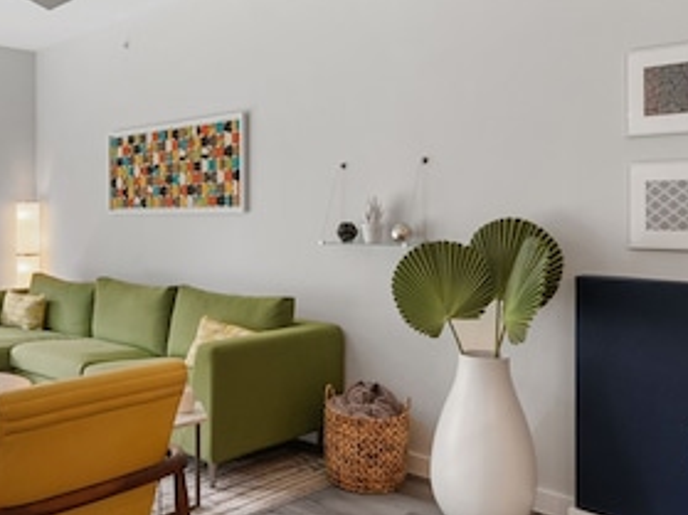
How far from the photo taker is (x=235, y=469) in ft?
12.7

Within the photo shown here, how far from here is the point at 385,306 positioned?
13.1 ft

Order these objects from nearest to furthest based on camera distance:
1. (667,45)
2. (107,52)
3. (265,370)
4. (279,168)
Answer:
(667,45)
(265,370)
(279,168)
(107,52)

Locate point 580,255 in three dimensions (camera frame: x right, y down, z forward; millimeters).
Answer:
(993, -26, 3342)

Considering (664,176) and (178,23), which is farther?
(178,23)

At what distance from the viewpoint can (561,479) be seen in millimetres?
3477

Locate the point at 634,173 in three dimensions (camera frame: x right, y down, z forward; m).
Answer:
(1.16, -0.36, 3.17)

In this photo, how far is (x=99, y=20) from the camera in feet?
17.4

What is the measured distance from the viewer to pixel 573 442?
11.2 ft

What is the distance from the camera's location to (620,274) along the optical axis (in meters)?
3.25

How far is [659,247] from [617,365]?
19.9 inches

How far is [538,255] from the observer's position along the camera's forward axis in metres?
3.06

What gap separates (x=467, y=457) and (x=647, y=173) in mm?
1366

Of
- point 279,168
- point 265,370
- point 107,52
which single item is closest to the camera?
point 265,370

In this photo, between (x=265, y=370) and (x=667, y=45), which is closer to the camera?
(x=667, y=45)

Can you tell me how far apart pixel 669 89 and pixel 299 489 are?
2432 millimetres

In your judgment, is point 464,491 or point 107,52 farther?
point 107,52

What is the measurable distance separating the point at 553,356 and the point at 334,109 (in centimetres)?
175

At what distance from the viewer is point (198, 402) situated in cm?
346

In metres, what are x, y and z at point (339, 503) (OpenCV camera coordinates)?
(-0.05, 1.14, 3.54)

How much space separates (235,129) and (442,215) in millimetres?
1570

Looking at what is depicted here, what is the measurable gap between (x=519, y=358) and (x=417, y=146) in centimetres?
114

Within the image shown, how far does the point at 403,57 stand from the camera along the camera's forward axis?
383 cm
